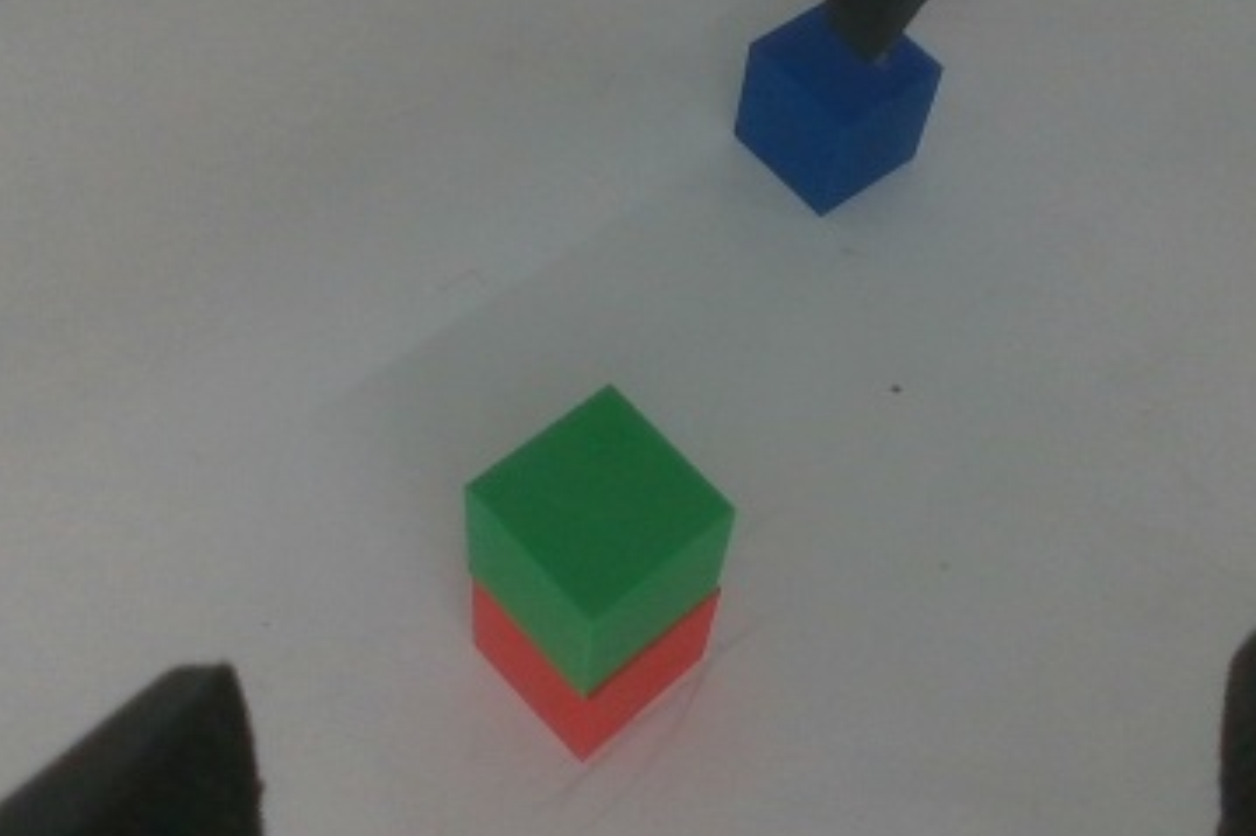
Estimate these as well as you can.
which is nearer, the green cube at (596,512) or the blue cube at (834,106)
Answer:
green cube
teleop here, will the green cube at (596,512) fit between the pads at 0.096 m open?
Answer:
yes
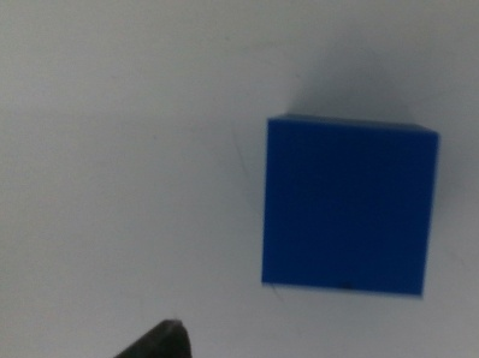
teleop here, will the blue cube at (349,168) fit between the pads at 0.091 m open?
Answer:
yes
